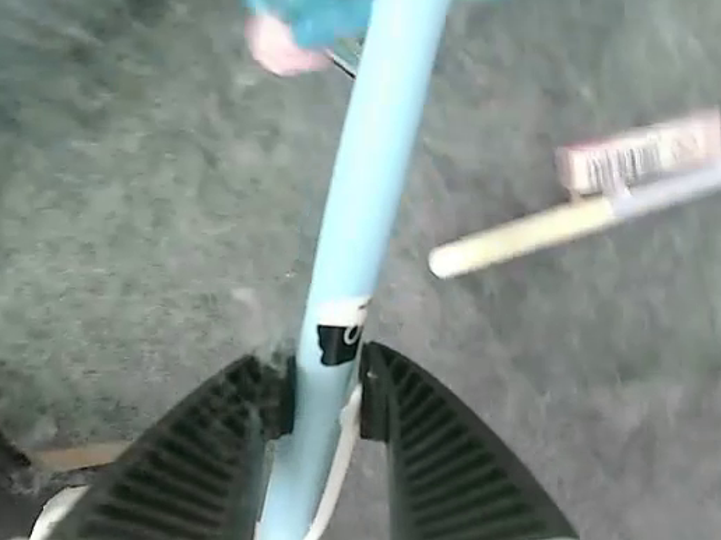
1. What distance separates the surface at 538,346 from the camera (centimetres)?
26.3 centimetres
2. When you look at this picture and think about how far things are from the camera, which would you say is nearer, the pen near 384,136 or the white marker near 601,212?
The pen
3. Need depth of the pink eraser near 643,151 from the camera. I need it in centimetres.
23.4 centimetres
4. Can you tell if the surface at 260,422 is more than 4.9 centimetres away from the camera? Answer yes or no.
Yes
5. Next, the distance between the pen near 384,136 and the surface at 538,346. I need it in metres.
0.184 metres
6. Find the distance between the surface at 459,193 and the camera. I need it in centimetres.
24.4 centimetres
